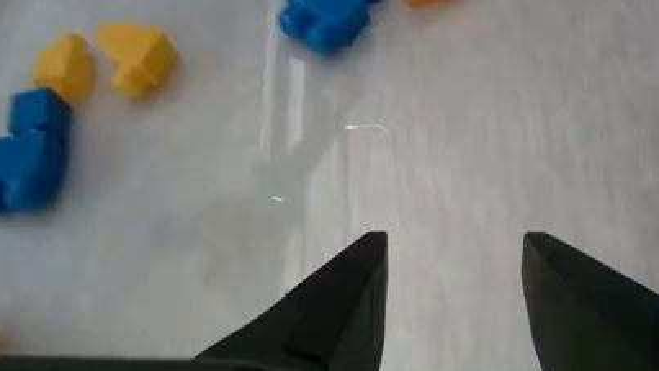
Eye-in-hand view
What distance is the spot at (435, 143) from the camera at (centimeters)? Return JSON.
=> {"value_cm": 39.7}
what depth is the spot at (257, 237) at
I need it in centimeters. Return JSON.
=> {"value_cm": 39.4}
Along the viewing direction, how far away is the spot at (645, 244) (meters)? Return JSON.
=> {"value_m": 0.329}
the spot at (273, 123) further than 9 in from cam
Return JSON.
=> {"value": true}
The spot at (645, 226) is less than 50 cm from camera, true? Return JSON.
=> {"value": true}
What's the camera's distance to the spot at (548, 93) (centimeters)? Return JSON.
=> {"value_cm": 39.5}
